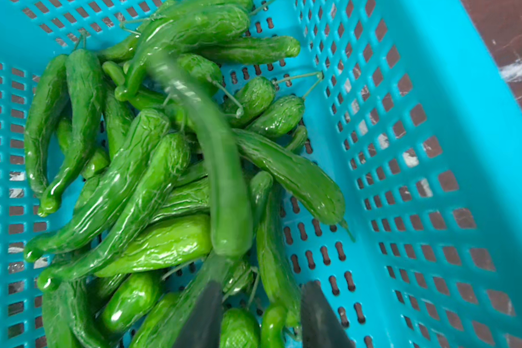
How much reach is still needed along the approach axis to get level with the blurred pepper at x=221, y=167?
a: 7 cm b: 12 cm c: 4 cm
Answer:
a
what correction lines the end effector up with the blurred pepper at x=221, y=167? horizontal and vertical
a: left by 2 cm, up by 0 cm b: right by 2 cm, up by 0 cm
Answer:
a
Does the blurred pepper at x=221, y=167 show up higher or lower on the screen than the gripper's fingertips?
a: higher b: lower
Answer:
a
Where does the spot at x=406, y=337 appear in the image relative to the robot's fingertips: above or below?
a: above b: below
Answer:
b
